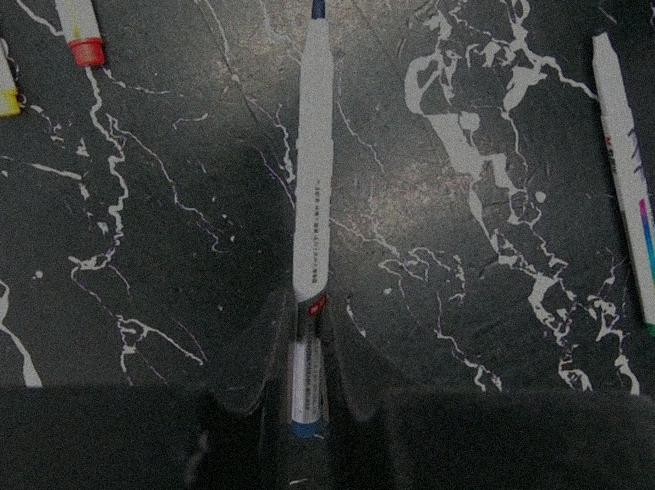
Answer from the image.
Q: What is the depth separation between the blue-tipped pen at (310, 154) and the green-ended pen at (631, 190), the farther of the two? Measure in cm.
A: 6.0 centimeters
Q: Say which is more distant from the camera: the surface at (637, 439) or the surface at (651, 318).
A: The surface at (651, 318)
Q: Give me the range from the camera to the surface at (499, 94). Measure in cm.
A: 18.1 centimeters
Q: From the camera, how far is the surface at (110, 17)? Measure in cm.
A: 15.9 centimeters
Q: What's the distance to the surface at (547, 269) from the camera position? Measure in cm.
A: 20.2 centimeters
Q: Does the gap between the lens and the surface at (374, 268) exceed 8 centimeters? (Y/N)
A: Y
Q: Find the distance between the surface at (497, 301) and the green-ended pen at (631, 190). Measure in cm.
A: 6.7 centimeters
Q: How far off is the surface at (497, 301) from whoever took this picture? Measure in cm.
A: 20.3 centimeters
